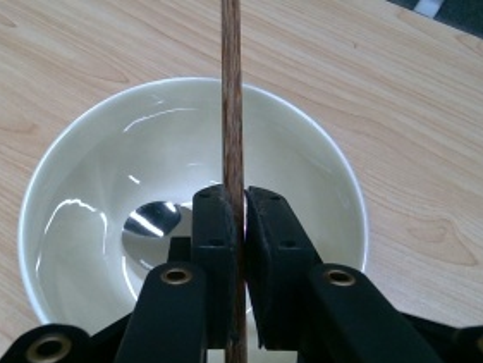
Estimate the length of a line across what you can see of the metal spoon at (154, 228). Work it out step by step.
Physical size ≈ 3.5 cm
Opposite edges: (128, 257), (178, 204)
Size in the image = √((178 − 128)² + (257 − 204)²) = 73 px
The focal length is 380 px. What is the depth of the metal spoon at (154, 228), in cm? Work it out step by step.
Distance from the camera = focal length × physical size / size in the image = 380 × 3.5 / 73 = 18.2 cm
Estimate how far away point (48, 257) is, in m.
0.135
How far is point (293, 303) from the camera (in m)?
0.075
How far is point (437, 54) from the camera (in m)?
0.266
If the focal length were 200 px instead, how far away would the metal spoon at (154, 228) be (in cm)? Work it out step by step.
Distance from the camera = focal length × physical size / size in the image = 200 × 3.5 / 73 = 9.6 cm
